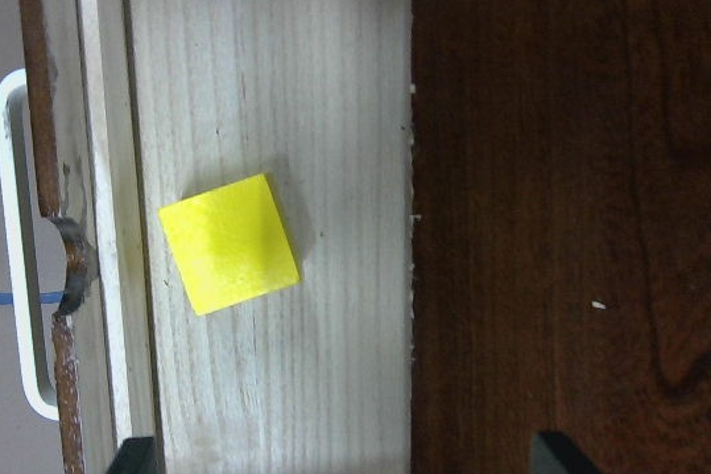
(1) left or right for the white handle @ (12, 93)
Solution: I'd say left.
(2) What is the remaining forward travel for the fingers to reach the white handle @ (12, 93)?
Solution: The white handle @ (12, 93): 12.7 cm.
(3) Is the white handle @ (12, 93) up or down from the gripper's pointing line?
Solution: It's up.
